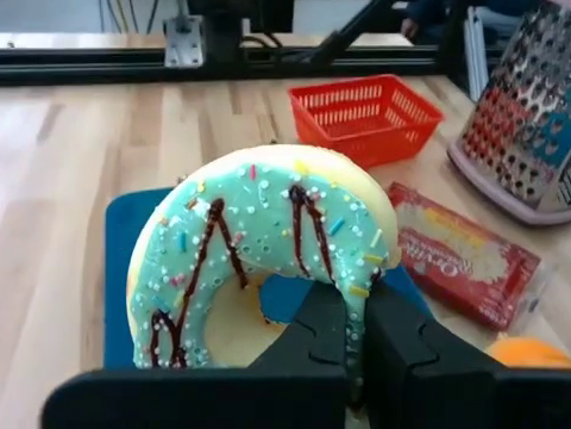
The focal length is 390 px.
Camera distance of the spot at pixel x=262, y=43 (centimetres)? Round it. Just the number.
60
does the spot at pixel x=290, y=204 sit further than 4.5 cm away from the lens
yes
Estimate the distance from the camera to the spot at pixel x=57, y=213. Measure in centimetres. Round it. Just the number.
37
